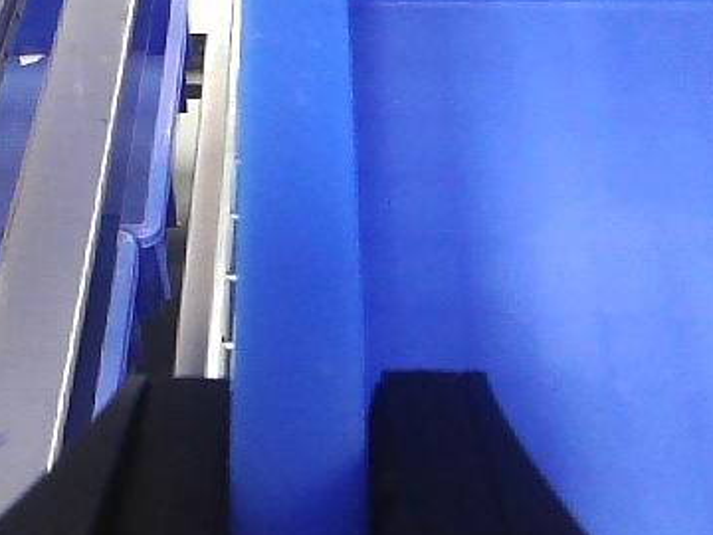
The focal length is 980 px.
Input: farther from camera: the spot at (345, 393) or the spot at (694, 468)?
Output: the spot at (694, 468)
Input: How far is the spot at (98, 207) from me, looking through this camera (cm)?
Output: 39.9 centimetres
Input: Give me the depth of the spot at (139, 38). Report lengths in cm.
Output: 46.6 centimetres
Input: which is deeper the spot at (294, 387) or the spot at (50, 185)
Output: the spot at (50, 185)
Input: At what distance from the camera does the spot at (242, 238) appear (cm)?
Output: 10.9 centimetres
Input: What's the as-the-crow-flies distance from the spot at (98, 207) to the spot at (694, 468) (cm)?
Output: 24.7 centimetres
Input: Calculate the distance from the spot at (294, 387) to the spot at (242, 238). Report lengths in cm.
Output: 2.1 centimetres
